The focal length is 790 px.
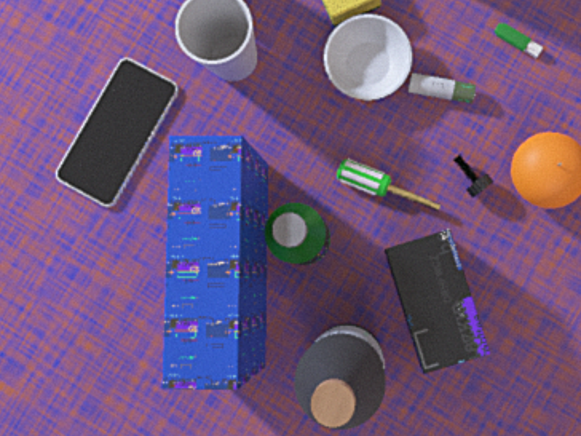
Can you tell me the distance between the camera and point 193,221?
0.691 metres

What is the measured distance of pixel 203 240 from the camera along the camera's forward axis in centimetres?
68.9

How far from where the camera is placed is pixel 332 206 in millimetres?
855

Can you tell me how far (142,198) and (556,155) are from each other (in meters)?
0.443

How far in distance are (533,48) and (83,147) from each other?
0.506 meters

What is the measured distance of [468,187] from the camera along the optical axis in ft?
2.692

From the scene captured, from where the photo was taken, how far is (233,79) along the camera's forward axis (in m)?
0.864

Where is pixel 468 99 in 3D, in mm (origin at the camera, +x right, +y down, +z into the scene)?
(191, -127, 832)

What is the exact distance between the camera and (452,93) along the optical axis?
83.2 cm

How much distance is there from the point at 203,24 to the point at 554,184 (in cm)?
39.6

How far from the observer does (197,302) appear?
0.685m

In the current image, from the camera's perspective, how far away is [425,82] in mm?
834

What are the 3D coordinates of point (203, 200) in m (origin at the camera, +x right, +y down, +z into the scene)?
(-0.076, -0.016, 0.691)
